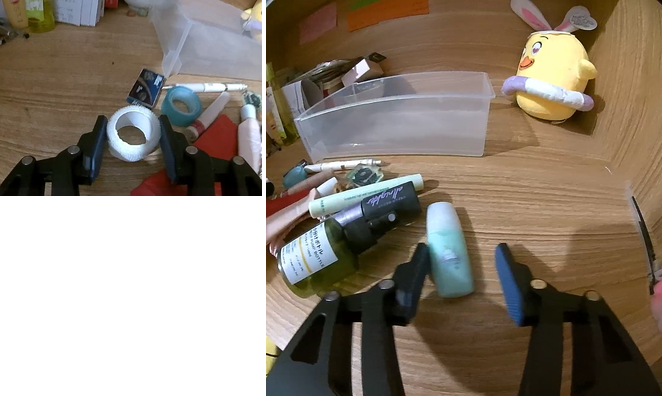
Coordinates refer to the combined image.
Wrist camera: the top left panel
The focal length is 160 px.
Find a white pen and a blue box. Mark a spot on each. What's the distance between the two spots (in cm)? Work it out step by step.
White pen: pixel (206, 87), depth ≈ 17.9 cm
Blue box: pixel (146, 91), depth ≈ 16.4 cm
Gap across the image ≈ 7.5 cm
Depth gap = 17.9 - 16.4 = 1.5 cm
Straight-line distance = sqrt(gap across the image^2 + depth gap^2) = sqrt(7.5^2 + 1.5^2) = 7.6 cm
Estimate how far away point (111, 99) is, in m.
0.159
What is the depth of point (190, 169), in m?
0.064
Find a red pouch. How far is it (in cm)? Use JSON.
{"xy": [211, 140], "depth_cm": 12.4}
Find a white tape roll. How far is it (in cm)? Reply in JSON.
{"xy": [130, 151], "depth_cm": 10.1}
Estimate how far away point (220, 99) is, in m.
0.165
